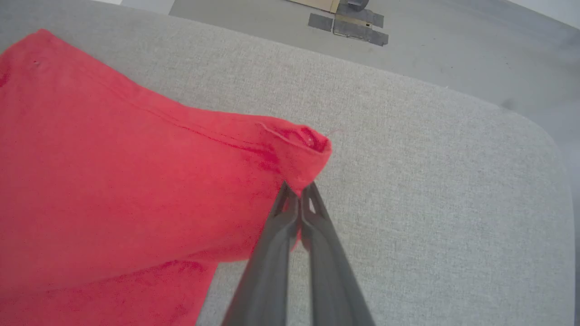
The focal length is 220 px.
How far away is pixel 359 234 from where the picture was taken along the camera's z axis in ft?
0.669

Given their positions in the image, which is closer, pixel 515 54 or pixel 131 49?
pixel 131 49

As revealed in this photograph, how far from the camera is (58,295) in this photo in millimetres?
164

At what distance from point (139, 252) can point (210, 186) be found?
74 mm

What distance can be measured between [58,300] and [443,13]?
1088 mm

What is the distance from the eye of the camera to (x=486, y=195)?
232mm

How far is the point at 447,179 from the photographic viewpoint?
230 millimetres

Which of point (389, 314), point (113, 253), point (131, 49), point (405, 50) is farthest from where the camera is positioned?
point (405, 50)

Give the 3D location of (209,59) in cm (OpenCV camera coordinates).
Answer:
(-8.7, -11.0, 23.8)

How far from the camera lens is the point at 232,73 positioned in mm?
236

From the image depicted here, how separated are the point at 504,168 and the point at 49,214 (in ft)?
1.443

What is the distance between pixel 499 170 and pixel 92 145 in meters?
0.408

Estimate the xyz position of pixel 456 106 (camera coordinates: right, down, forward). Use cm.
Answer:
(19.8, -6.7, 26.4)

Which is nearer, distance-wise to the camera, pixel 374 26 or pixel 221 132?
pixel 221 132

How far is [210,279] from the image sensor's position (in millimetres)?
181

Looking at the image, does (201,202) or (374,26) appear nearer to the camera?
(201,202)

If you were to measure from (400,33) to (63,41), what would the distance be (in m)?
0.810

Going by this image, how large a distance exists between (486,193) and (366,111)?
153 mm

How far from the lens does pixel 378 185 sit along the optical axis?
0.218 metres

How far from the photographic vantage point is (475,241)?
0.712ft

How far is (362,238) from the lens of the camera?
0.666 ft

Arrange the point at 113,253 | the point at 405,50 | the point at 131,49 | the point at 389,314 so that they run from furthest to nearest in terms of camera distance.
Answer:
the point at 405,50 > the point at 131,49 > the point at 389,314 > the point at 113,253

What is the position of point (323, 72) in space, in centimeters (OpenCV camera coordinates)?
(3.7, -10.1, 25.1)
